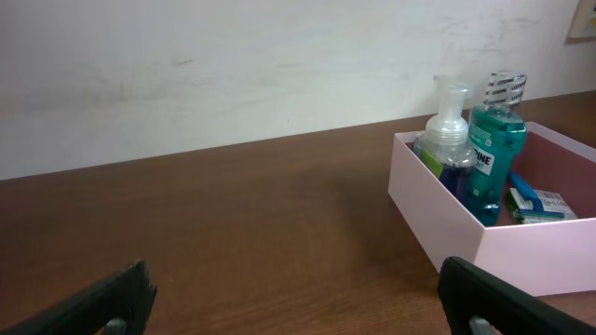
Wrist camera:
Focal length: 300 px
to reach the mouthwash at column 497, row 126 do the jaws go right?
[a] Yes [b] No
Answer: a
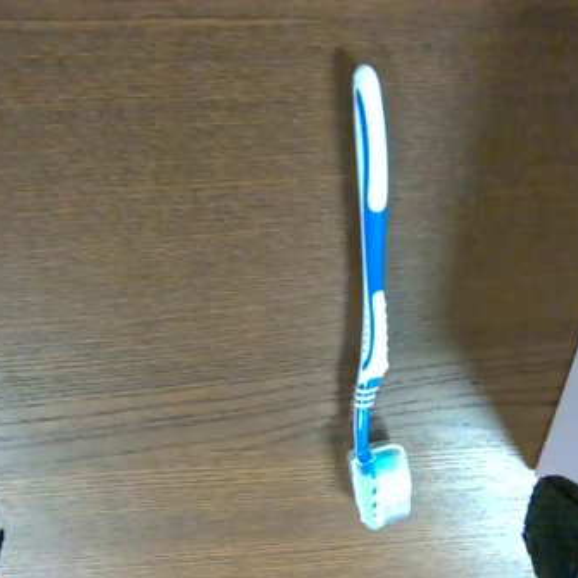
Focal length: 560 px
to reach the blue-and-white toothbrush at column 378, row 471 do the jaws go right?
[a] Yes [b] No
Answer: a
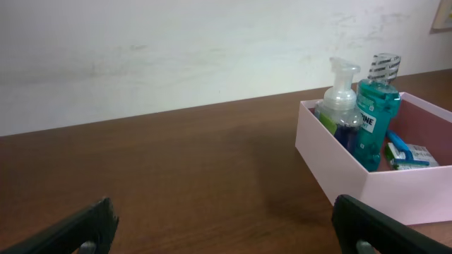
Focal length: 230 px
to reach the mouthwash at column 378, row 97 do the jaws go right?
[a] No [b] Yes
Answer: b
